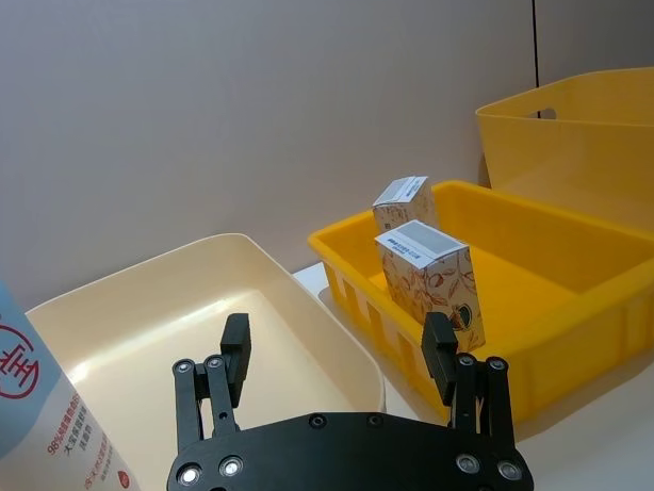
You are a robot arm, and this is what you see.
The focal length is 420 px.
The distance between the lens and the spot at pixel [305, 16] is 43 cm.
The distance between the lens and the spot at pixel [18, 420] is 18 cm.
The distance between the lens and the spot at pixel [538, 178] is 45 cm.
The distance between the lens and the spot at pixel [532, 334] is 22 cm.
